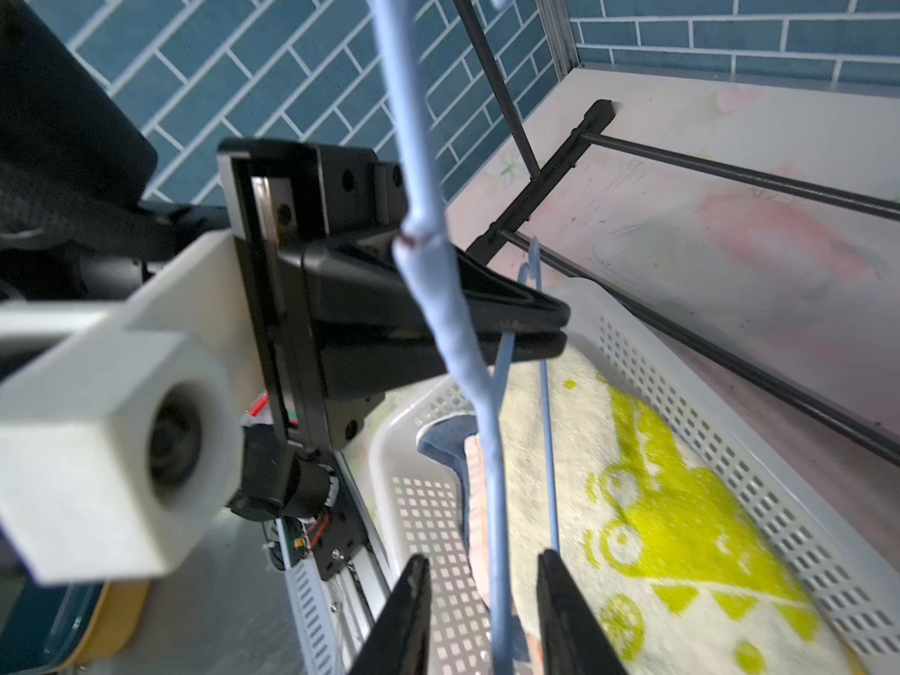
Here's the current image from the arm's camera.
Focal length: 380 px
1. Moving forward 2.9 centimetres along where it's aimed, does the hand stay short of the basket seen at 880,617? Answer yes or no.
yes
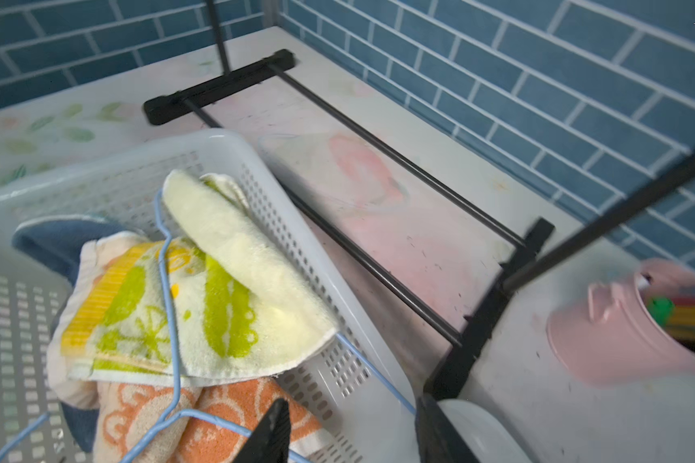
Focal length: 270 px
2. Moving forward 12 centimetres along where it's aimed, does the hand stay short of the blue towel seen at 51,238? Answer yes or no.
yes
